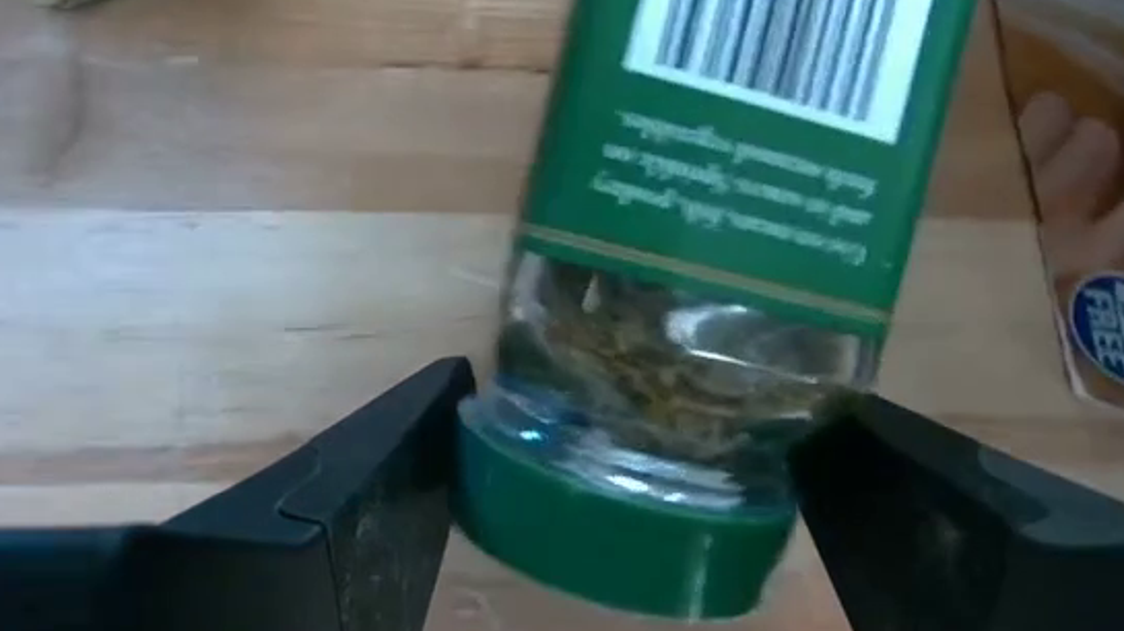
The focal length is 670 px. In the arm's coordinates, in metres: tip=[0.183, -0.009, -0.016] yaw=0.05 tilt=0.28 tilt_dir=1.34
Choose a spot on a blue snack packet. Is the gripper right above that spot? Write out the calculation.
Blue snack packet: pixel (1108, 209)
Going straight down, the gripper lands at: (625, 386)
Gap right in the picture ≈ 0.075 m
Gap up in the picture ≈ 0.028 m
Picture right, in the arm's axes = (cos(yaw), sin(yaw)) = (cos(0.05), sin(0.05)) = (0.999, 0.050)
Picture up, in the arm's axes = (-sin(yaw), cos(yaw)) = (-0.050, 0.999)
Move = gap right · picture right + gap up · picture up = 0.075 · (0.999, 0.050) + 0.028 · (-0.050, 0.999) = (0.074, 0.032) m
Target = tip + move = (0.183, -0.009) + (0.074, 0.032) = (0.257, 0.023) m
Distance to move = √(0.074² + 0.032²) = 0.081 m
Lined up (within 0.02 m)? 0.081 ≥ 0.02, so no
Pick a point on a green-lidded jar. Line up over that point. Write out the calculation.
Green-lidded jar: pixel (683, 312)
Going straight down, the gripper lands at: (625, 386)
Gap right in the picture ≈ -0.002 m
Gap up in the picture ≈ 0.018 m
Picture right, in the arm's axes = (cos(yaw), sin(yaw)) = (cos(0.05), sin(0.05)) = (0.999, 0.050)
Picture up, in the arm's axes = (-sin(yaw), cos(yaw)) = (-0.050, 0.999)
Move = gap right · picture right + gap up · picture up = -0.002 · (0.999, 0.050) + 0.018 · (-0.050, 0.999) = (-0.003, 0.018) m
Target = tip + move = (0.183, -0.009) + (-0.003, 0.018) = (0.180, 0.009) m
Distance to move = √((-0.003)² + 0.018²) = 0.018 m
Lined up before the move (within 0.02 m)? 0.018 < 0.02, so yes
